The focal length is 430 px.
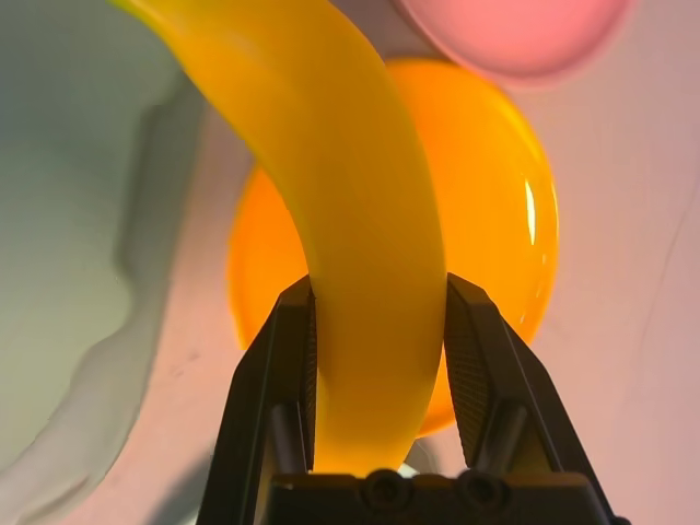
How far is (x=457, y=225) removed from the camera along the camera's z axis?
0.807ft

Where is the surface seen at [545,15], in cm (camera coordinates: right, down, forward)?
(11.6, -14.2, 24.5)

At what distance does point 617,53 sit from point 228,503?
1.113 ft

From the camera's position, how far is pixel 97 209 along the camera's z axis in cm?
17.9

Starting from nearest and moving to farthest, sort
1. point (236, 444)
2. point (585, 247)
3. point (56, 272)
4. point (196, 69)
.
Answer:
point (236, 444) → point (196, 69) → point (56, 272) → point (585, 247)

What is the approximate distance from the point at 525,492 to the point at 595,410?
0.335 m

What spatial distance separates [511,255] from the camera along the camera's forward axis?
0.865ft

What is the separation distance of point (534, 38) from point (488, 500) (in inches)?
10.22

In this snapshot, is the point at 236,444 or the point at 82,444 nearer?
the point at 236,444

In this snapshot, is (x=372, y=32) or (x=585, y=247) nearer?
(x=372, y=32)

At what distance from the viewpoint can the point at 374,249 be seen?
0.339 feet

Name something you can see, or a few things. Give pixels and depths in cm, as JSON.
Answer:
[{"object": "banana", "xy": [377, 207], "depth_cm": 10.1}]

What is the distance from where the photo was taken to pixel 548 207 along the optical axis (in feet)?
0.868

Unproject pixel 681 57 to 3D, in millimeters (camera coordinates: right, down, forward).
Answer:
(239, -145, 302)

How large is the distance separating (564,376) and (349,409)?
0.256 m

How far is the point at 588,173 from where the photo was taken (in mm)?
287

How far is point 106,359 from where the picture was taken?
0.192m

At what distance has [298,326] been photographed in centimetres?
9.8
